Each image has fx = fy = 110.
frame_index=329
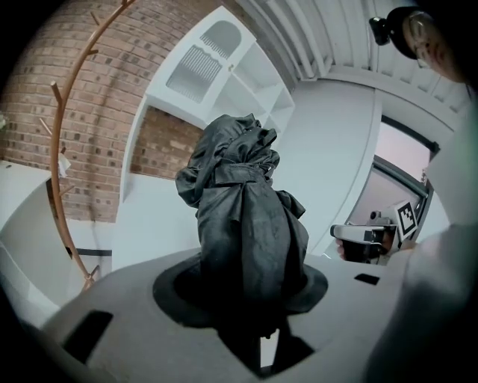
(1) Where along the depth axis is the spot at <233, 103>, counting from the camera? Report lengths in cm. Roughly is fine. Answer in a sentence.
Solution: The range from the camera to the spot at <233, 103> is 74 centimeters.
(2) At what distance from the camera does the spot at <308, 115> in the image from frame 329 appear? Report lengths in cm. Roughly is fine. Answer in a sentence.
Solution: The distance between the lens and the spot at <308, 115> in the image from frame 329 is 107 centimeters.
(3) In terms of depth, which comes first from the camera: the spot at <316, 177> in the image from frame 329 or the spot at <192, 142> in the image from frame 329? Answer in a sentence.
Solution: For the spot at <316, 177> in the image from frame 329 versus the spot at <192, 142> in the image from frame 329, closer to the camera is the spot at <192, 142> in the image from frame 329.
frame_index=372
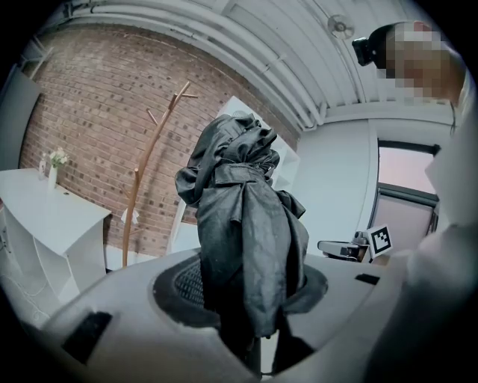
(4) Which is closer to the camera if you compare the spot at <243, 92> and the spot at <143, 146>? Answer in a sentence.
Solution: Checking the spot at <243, 92> against the spot at <143, 146>, the one with less depth is the spot at <143, 146>.
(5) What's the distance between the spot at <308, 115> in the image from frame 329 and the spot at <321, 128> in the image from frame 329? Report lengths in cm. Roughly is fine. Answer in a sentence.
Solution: A straight line from the spot at <308, 115> in the image from frame 329 to the spot at <321, 128> in the image from frame 329 would be 26 centimeters long.
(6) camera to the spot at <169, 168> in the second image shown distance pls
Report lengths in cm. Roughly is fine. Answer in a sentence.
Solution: The depth at the spot at <169, 168> in the second image shown is 85 centimeters.
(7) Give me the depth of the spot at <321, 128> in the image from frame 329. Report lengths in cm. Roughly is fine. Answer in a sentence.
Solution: The camera is separated from the spot at <321, 128> in the image from frame 329 by 97 centimeters.
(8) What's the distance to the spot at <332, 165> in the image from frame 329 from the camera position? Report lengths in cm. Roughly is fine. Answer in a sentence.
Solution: The spot at <332, 165> in the image from frame 329 lies at roughly 90 centimeters from the camera.
